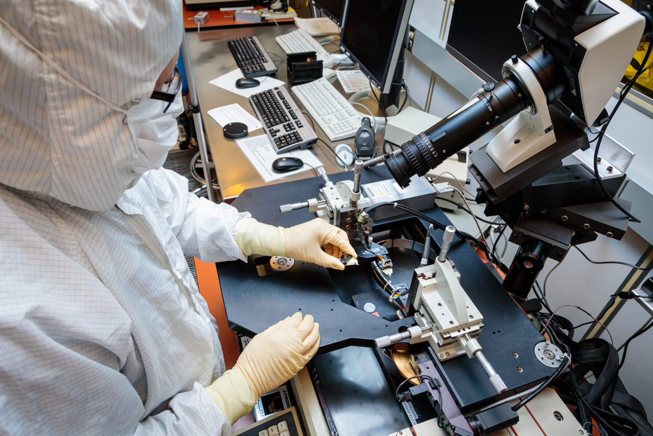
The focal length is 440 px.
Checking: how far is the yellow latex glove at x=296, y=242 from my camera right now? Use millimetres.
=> about 877mm
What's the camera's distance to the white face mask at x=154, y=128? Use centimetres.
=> about 60.9cm
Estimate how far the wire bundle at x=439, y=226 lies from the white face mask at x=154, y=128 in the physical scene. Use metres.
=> about 0.585m
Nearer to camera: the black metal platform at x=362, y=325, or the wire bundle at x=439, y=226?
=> the black metal platform
